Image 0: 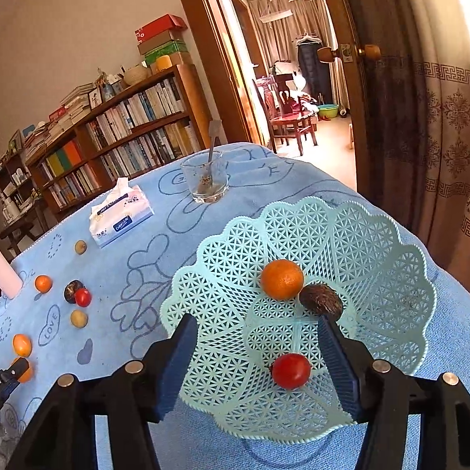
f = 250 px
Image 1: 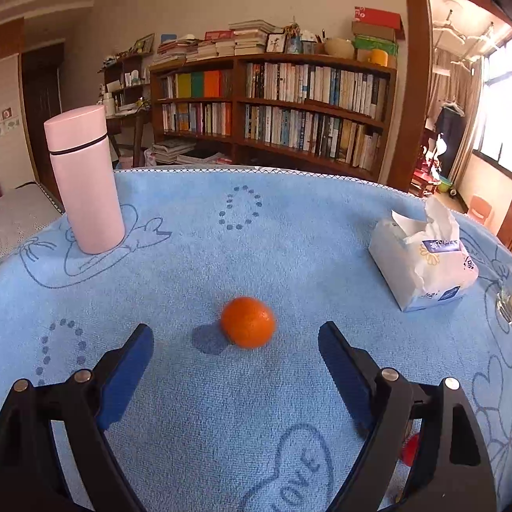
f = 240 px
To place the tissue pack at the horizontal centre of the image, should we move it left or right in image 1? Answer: Left
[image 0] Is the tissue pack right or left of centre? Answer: Left
